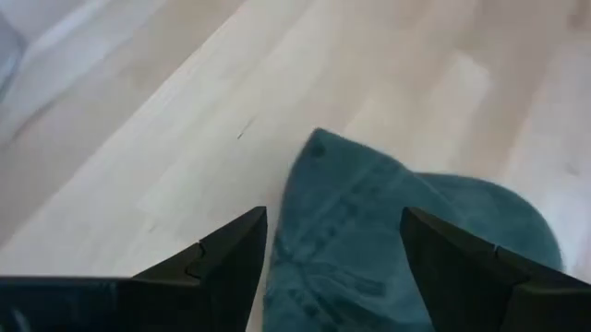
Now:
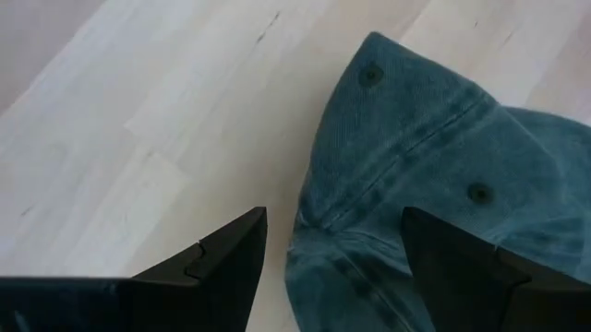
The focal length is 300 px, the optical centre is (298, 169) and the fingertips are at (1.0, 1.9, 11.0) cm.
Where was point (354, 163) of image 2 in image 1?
[312, 210]
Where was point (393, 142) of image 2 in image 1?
[339, 194]
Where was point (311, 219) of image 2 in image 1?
[284, 254]
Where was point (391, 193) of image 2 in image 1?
[342, 231]
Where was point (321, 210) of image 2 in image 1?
[292, 245]
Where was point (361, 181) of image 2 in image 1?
[319, 222]
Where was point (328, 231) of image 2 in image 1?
[298, 263]
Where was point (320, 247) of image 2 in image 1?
[293, 278]
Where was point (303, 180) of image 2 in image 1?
[276, 227]
